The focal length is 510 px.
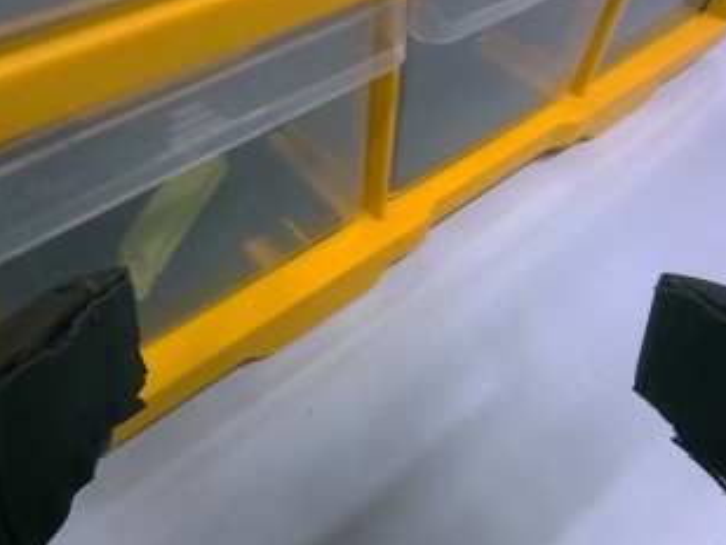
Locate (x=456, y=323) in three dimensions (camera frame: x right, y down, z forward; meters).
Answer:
(0.034, 0.019, 0.190)

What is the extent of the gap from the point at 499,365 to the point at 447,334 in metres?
0.02

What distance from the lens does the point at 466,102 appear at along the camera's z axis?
0.598 ft

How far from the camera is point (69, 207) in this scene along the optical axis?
9.2 cm

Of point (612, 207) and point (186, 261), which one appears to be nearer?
point (186, 261)

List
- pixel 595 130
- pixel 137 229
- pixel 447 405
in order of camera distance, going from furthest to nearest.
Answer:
pixel 595 130 → pixel 447 405 → pixel 137 229

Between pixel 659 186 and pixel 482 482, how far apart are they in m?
0.16

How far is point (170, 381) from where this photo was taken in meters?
0.15

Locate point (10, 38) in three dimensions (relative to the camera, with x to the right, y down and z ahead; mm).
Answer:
(-55, -37, 77)

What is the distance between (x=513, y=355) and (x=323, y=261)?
75mm

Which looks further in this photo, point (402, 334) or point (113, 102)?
point (402, 334)

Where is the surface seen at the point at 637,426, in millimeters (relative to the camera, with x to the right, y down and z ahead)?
(90, 50, 170)

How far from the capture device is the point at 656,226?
0.22 metres

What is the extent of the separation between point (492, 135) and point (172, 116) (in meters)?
0.15

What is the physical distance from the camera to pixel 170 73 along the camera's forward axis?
0.309 feet

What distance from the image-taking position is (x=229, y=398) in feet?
0.55

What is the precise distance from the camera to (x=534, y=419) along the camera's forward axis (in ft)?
0.56

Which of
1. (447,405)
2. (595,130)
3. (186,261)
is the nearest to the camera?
(186,261)

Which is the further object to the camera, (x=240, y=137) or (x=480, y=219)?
(x=480, y=219)

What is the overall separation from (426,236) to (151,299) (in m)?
0.10

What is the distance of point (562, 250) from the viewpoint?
0.698ft

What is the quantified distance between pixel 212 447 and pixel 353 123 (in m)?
0.11

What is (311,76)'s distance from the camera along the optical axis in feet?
0.37
